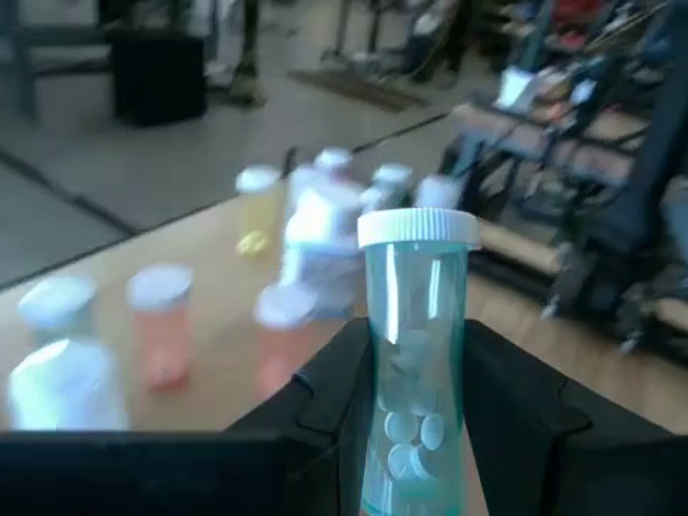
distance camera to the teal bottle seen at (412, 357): 0.09 m.
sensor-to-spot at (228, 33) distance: 4.22 m.
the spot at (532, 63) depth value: 1.83 m.
